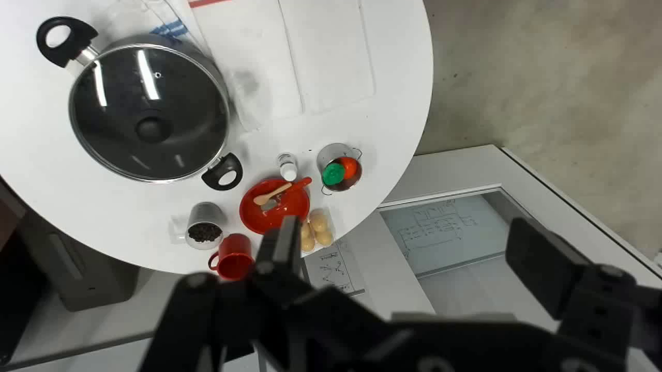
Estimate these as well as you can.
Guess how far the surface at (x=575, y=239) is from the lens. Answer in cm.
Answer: 129.4 cm
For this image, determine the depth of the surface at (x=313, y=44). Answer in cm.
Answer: 73.0 cm
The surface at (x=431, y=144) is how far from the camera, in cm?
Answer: 172.6 cm
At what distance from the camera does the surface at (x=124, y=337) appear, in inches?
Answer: 44.5 in
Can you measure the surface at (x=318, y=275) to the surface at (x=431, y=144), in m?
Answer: 0.882 m
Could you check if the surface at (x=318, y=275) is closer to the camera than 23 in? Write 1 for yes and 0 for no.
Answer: 0
